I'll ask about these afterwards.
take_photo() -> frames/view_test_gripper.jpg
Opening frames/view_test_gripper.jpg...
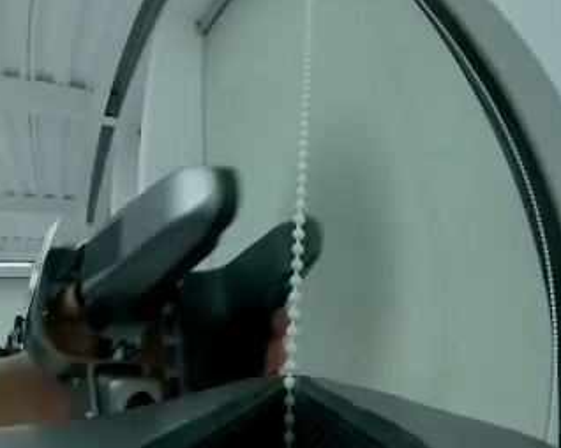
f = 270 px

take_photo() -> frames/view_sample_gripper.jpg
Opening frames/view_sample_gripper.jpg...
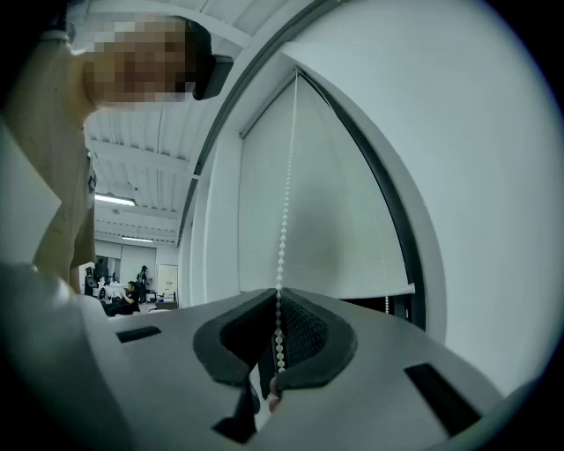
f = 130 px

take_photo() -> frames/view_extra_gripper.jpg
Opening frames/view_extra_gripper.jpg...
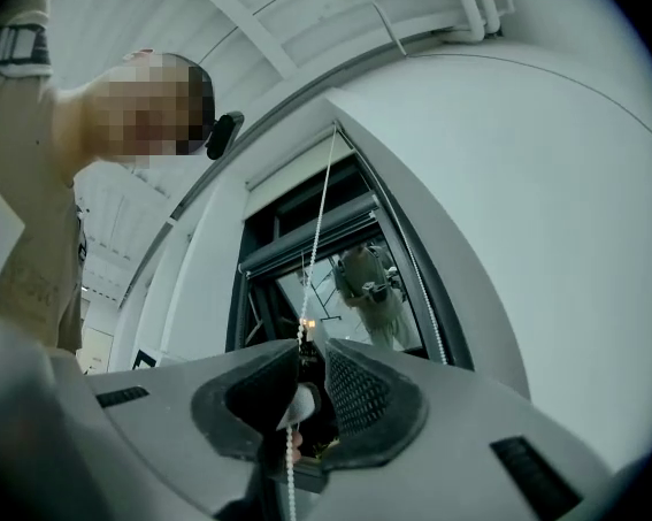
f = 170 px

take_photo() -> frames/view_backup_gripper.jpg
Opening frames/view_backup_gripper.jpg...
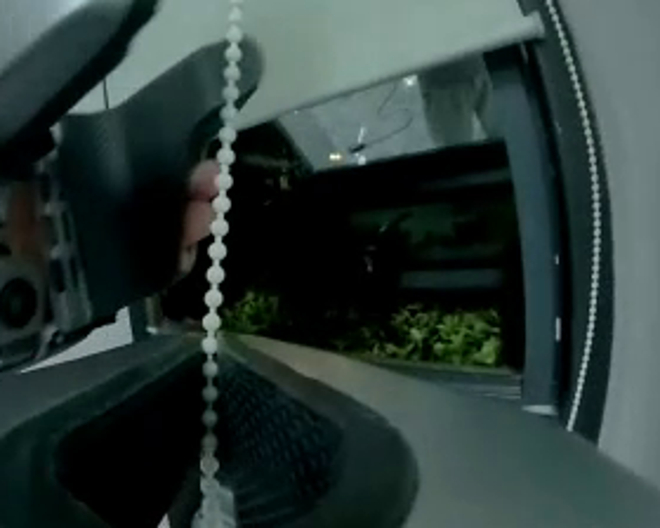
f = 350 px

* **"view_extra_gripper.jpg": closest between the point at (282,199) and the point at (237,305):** the point at (237,305)
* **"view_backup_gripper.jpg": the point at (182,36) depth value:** 451 millimetres
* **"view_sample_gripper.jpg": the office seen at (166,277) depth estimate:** 4503 millimetres
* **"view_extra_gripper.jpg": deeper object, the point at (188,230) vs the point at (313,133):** the point at (188,230)
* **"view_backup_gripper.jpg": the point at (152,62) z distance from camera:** 495 millimetres
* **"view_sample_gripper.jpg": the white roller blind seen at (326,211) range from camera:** 418 millimetres
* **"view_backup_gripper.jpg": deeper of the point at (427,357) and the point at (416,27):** the point at (427,357)
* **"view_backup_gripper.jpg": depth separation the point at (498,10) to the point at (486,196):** 698 millimetres
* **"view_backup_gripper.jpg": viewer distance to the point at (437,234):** 971 millimetres
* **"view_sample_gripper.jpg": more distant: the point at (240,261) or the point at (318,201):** the point at (240,261)
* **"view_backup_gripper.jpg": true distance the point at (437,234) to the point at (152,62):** 797 millimetres
